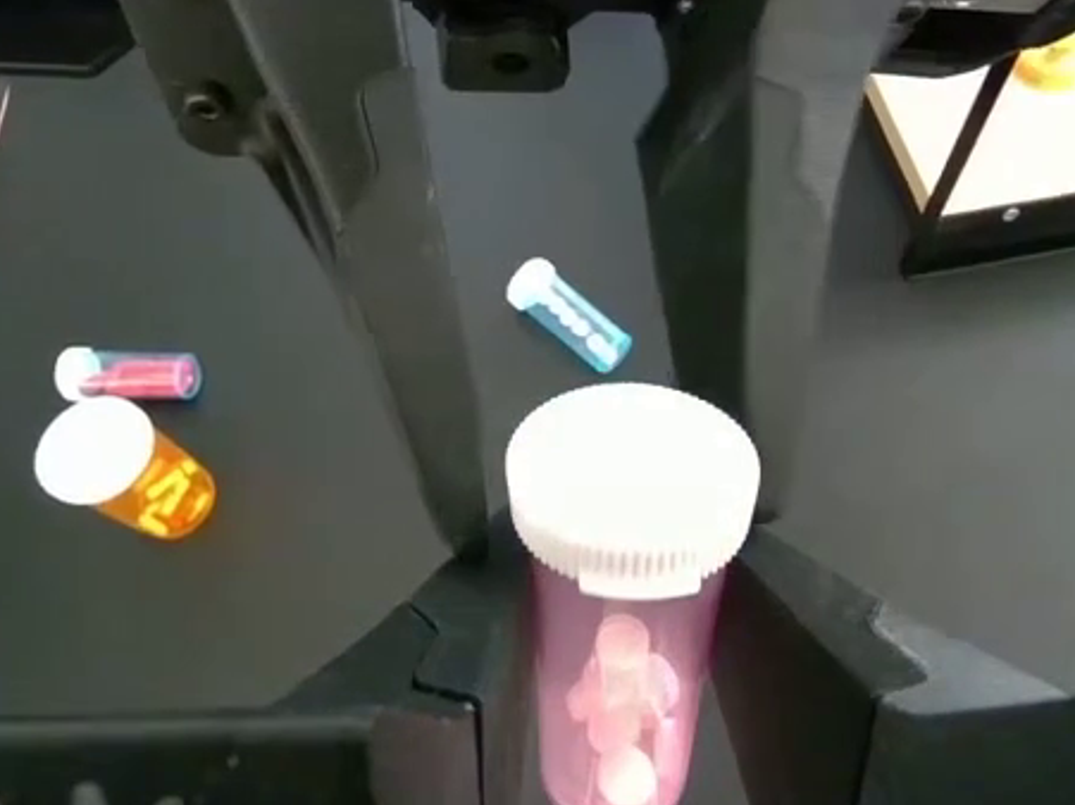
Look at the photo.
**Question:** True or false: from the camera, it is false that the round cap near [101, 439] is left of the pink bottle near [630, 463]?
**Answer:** false

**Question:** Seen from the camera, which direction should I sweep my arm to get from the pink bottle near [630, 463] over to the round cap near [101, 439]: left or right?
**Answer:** left

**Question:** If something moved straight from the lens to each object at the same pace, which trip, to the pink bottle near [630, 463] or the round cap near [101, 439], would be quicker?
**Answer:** the pink bottle

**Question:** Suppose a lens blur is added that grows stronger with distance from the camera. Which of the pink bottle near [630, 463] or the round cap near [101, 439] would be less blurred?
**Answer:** the pink bottle

